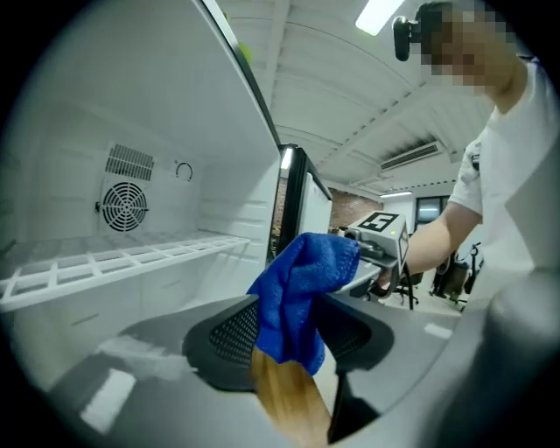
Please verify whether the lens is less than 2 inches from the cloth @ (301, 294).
no
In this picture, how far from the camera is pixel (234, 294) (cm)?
29.5 centimeters
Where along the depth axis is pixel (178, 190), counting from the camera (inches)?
9.7 inches
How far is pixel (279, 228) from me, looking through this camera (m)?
0.289 meters
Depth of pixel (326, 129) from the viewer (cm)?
206.3 centimeters
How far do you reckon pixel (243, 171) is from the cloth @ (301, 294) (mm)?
278 millimeters
